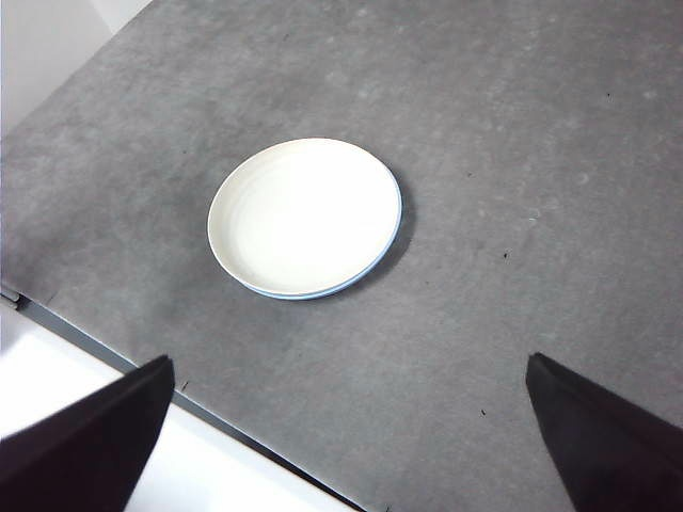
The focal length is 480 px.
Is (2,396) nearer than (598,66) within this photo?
Yes

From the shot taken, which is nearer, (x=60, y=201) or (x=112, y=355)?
(x=112, y=355)

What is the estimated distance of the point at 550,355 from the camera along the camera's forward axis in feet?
1.322

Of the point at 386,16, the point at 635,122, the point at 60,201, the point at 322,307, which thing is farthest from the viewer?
the point at 386,16

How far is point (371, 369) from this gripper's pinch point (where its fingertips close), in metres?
0.316

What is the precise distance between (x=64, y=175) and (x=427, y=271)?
52.9cm

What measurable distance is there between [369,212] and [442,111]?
17.1cm

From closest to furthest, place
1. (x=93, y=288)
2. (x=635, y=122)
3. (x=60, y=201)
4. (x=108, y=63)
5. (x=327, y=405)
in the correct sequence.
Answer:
1. (x=327, y=405)
2. (x=635, y=122)
3. (x=93, y=288)
4. (x=60, y=201)
5. (x=108, y=63)

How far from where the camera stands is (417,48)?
0.650 metres

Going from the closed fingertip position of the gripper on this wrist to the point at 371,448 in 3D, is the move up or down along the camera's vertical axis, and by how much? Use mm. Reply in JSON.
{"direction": "down", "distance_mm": 129}

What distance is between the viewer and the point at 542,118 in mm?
538

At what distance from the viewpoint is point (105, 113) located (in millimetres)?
727

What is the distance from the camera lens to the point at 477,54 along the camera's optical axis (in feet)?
2.027

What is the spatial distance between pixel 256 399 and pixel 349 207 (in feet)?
0.711

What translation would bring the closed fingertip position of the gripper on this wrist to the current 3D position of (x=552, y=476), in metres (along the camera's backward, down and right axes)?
(-0.235, 0.134, 0.148)

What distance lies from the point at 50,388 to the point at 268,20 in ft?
1.976

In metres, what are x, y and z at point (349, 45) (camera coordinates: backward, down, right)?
(-0.686, -0.298, -0.001)

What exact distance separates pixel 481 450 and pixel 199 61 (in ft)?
2.208

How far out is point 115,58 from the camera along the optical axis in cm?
80.6

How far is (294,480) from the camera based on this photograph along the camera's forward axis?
39.5 cm

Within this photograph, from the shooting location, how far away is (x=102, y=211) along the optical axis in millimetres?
616

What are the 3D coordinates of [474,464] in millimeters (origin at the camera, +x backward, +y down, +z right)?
(-373, 162, 96)

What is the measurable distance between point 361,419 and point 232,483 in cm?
12.0

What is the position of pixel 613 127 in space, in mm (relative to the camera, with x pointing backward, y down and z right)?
(-511, -135, 278)

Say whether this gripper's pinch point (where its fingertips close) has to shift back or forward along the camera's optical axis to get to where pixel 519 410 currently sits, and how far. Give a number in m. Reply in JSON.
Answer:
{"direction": "forward", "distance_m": 0.263}

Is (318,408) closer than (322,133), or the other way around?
(318,408)

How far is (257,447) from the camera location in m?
0.419
